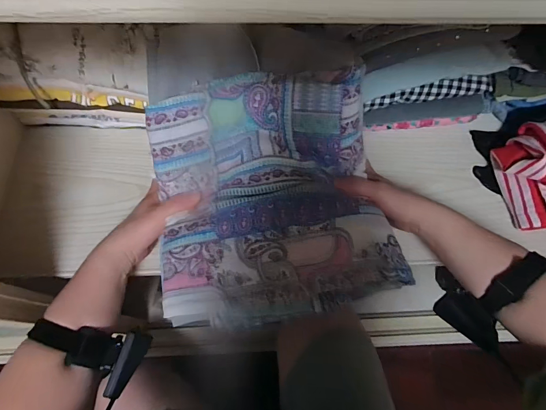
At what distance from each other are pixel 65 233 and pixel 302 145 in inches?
13.10

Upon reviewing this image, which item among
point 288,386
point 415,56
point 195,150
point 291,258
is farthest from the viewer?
point 288,386

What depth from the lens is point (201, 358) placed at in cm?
72.0

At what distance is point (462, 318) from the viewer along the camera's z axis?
39.4 centimetres

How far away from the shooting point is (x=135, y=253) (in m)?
0.401

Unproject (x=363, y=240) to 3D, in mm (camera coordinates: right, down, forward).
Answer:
(95, 37, 359)

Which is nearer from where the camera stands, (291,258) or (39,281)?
(291,258)

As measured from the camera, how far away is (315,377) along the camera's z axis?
2.243ft

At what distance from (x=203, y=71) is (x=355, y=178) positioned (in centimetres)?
22.4

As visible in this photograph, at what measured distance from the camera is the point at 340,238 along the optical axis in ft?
1.152

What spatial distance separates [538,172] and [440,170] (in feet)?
0.417

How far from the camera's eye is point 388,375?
76.6 cm

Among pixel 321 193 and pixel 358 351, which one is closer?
pixel 321 193

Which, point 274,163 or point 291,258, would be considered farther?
point 274,163

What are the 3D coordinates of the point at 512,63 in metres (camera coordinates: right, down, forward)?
(0.357, -0.210, 0.506)

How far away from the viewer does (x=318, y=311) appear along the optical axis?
347 millimetres

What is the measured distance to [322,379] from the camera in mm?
682

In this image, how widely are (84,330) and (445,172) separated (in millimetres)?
548

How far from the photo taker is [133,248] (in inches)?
15.71

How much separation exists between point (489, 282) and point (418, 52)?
0.311 metres

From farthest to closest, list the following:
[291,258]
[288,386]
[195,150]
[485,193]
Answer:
1. [288,386]
2. [485,193]
3. [195,150]
4. [291,258]

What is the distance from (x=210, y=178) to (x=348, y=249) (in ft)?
0.572

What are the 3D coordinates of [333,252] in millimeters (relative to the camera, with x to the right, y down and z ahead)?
(62, 48, 348)
